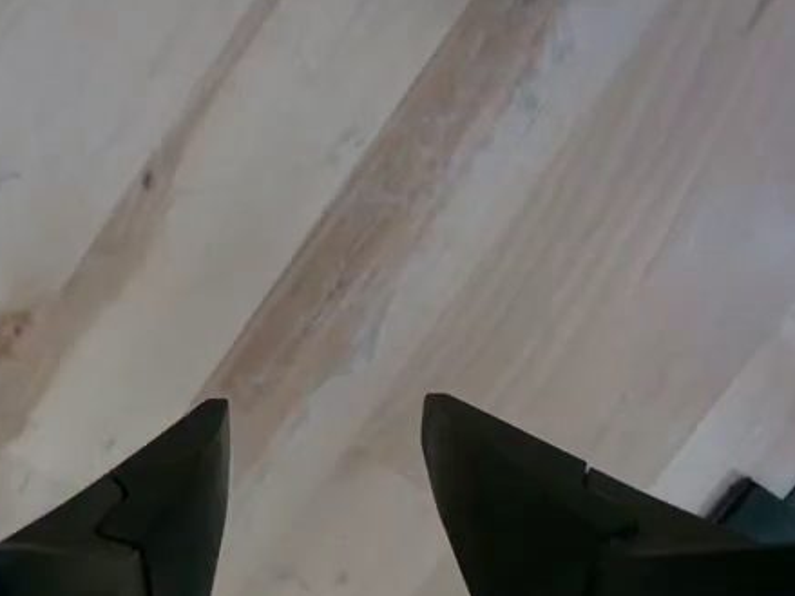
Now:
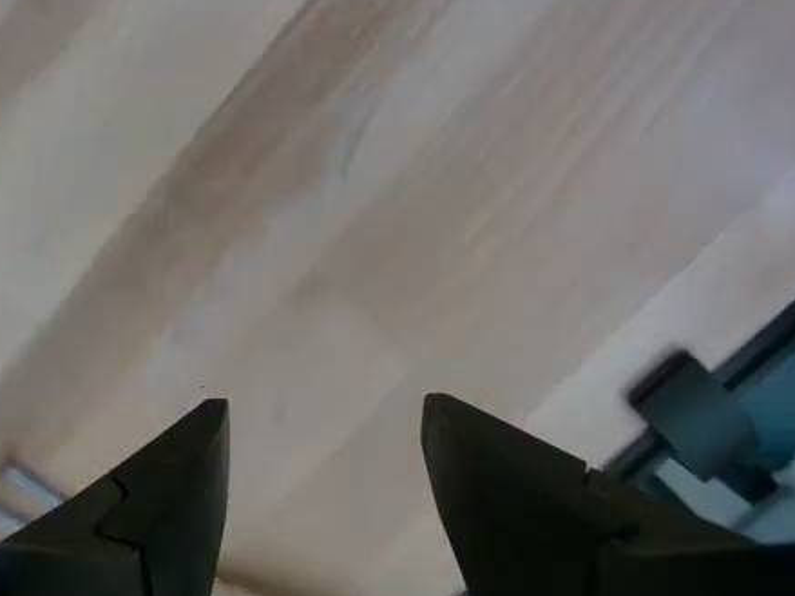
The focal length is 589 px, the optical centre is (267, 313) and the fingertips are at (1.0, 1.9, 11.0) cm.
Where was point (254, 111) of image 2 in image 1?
[286, 311]
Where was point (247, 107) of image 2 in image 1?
[280, 308]
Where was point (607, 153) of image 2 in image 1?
[614, 300]
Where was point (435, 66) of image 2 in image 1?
[439, 253]
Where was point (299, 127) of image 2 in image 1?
[326, 320]
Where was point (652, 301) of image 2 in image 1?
[701, 426]
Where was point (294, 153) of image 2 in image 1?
[324, 342]
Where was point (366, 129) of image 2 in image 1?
[385, 315]
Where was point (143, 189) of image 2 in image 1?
[198, 386]
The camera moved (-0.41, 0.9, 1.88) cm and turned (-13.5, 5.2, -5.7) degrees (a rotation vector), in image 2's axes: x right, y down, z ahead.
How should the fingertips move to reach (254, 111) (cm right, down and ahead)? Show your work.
Same point in image 1: (286, 311)
Lens distortion: small
With the camera's turn undone = (286, 311) rotated by (13.5, -5.2, 5.7) degrees = (239, 169)
Parallax in y = 169 - 111 = 58 px
Pixels from centre = 169 - 313 = -144 px
Depth = (focal length · move down - pixels from centre · move ahead) / parallax = (589 · 0.9 - (-144) · 1.88) / 58 = (530.1 - (-270.72)) / 58 = 800.82 / 58 = 13.8 cm
Right of the camera = (x - centre x) · depth / focal length = (254 - 267) · 13.8 / 589 = -0.3 cm
Down from the camera = (y - centre y) · depth / focal length = (111 - 313) · 13.8 / 589 = -4.7 cm
From the fingertips = (right, down, depth) - fingertips = (-0.3, -4.7, 13.8) - (1.0, 1.9, 11.0) = (-1.3, -6.6, 2.8) cm
Between the fingers? no
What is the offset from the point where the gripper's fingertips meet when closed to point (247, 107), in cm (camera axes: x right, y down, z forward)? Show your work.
Same point in image 1: (280, 308)
Lens distortion: small
With the camera's turn undone = (280, 308) rotated by (13.5, -5.2, 5.7) degrees = (233, 165)
Parallax in y = 165 - 107 = 58 px
Pixels from centre = 165 - 313 = -148 px
Depth = (focal length · move down - pixels from centre · move ahead) / parallax = (589 · 0.9 - (-148) · 1.88) / 58 = (530.1 - (-278.24)) / 58 = 808.34 / 58 = 13.9 cm
Right of the camera = (x - centre x) · depth / focal length = (247 - 267) · 13.9 / 589 = -0.5 cm
Down from the camera = (y - centre y) · depth / focal length = (107 - 313) · 13.9 / 589 = -4.9 cm
From the fingertips = (right, down, depth) - fingertips = (-0.5, -4.9, 13.9) - (1.0, 1.9, 11.0) = (-1.5, -6.8, 2.9) cm
Between the fingers? no
